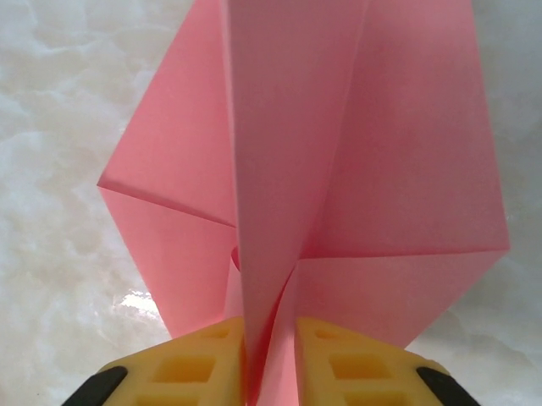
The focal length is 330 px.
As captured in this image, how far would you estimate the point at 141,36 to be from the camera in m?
0.106

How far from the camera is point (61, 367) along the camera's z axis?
0.437 ft

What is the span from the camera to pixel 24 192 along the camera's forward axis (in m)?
0.123

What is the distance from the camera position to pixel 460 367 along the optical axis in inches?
4.17

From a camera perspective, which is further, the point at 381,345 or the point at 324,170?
the point at 324,170

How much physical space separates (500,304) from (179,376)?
95mm

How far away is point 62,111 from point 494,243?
0.480 ft

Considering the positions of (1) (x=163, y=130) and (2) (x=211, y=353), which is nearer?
(2) (x=211, y=353)

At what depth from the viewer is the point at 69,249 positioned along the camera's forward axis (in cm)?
12.4

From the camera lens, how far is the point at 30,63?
0.376 ft

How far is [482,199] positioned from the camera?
9.4cm

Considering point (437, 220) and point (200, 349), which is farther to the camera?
point (437, 220)

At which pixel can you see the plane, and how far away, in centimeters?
(356, 169), 9.6 centimeters

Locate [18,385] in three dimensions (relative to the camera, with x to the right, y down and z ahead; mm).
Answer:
(-106, 75, 138)

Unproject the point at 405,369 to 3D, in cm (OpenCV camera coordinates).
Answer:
(2.5, 3.1, 6.2)

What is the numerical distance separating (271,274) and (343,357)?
1.05 inches

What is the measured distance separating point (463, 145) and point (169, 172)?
8.7cm

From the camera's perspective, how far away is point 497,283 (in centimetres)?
10.0
